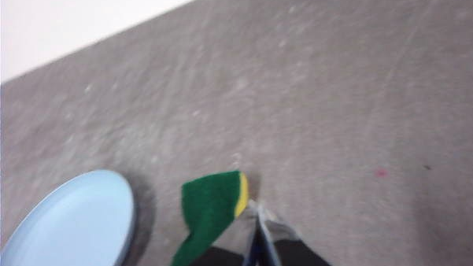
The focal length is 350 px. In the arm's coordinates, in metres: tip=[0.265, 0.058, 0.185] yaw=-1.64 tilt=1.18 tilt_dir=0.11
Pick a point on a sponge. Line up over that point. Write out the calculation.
Sponge: at (214, 198)
Where the gripper would land: below the picture
Offset right in the picture ~ -0.099 m
Offset up in the picture ~ 0.122 m
Picture right, in the arm's axes = (cos(yaw), sin(yaw)) = (cos(-1.64), sin(-1.64)) = (-0.069, -0.998)
Picture up, in the arm's axes = (-sin(yaw), cos(yaw)) = (0.998, -0.069)
Move = offset right * picture right + offset up * picture up = -0.099 * (-0.069, -0.998) + 0.122 * (0.998, -0.069) = (0.129, 0.090) m
Target = tip + move = (0.265, 0.058) + (0.129, 0.090) = (0.394, 0.148) m
Distance to move = sqrt(0.129**2 + 0.090**2) = 0.157 m
Lined up to begin with (within 0.02 m)? 0.157 >= 0.02, so no
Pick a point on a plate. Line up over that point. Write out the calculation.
Plate: at (71, 243)
Where the gripper would land: below the picture
Offset right in the picture ~ -0.307 m
Offset up in the picture ~ 0.135 m
Picture right, in the arm's axes = (cos(yaw), sin(yaw)) = (cos(-1.64), sin(-1.64)) = (-0.069, -0.998)
Picture up, in the arm's axes = (-sin(yaw), cos(yaw)) = (0.998, -0.069)
Move = offset right * picture right + offset up * picture up = -0.307 * (-0.069, -0.998) + 0.135 * (0.998, -0.069) = (0.156, 0.297) m
Target = tip + move = (0.265, 0.058) + (0.156, 0.297) = (0.421, 0.355) m
Distance to move = sqrt(0.156**2 + 0.297**2) = 0.335 m
Lined up to begin with (within 0.02 m)? 0.335 >= 0.02, so no
